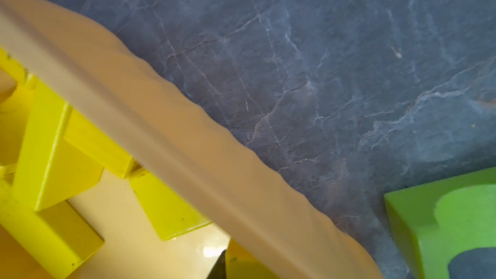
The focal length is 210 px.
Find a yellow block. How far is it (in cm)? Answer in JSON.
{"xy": [175, 218], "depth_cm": 8.3}
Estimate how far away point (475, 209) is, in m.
0.09
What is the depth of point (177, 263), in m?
0.13
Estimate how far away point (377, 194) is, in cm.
10.6
